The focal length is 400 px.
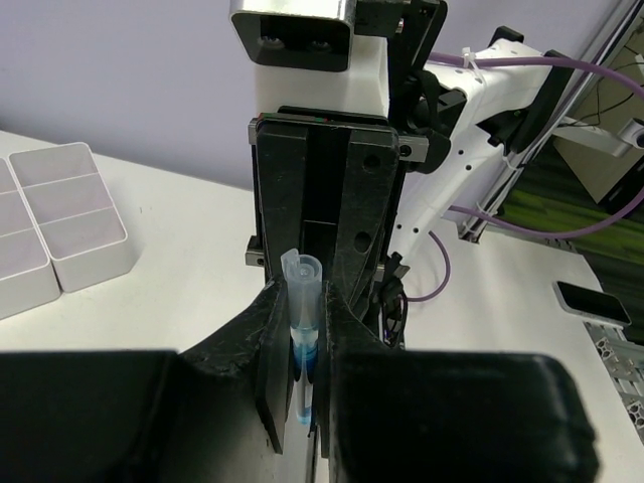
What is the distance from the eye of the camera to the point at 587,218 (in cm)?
282.5

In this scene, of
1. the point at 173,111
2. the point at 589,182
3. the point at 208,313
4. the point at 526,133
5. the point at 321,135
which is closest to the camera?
the point at 321,135

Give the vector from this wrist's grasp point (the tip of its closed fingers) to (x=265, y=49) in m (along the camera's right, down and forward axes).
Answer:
(-0.016, -0.092, 0.002)

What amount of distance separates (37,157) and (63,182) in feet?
0.16

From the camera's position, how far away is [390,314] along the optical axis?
1.880 feet

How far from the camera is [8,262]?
1.573 feet

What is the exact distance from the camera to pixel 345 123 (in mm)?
167

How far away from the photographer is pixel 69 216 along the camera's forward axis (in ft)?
1.80

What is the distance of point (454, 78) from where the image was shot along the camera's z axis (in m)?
0.33

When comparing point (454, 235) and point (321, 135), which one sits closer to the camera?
point (321, 135)

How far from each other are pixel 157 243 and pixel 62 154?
0.593 ft

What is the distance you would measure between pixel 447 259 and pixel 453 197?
26.2 centimetres

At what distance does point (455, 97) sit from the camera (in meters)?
0.31

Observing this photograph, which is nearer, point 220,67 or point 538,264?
point 220,67

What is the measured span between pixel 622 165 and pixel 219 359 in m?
3.65

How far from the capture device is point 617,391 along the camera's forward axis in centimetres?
65.5

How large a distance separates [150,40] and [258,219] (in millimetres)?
616

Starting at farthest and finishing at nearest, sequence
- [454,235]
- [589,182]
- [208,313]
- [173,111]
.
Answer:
[589,182], [454,235], [173,111], [208,313]

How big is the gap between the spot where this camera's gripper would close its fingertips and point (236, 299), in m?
0.47

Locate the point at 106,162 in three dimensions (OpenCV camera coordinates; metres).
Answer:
(-0.410, -0.157, 0.744)

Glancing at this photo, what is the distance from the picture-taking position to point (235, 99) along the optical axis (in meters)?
0.70

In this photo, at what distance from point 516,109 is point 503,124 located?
0.069 ft

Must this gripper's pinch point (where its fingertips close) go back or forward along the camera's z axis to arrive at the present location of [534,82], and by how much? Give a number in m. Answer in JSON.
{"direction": "forward", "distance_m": 0.261}

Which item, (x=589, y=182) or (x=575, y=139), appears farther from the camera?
(x=589, y=182)

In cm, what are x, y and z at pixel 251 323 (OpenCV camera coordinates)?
(-1.8, 1.9, 9.8)

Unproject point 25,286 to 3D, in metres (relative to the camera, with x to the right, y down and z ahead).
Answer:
(-0.363, 0.051, 0.478)

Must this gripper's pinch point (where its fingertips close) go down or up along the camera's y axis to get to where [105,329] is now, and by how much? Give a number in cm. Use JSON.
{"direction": "down", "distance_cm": 9.4}
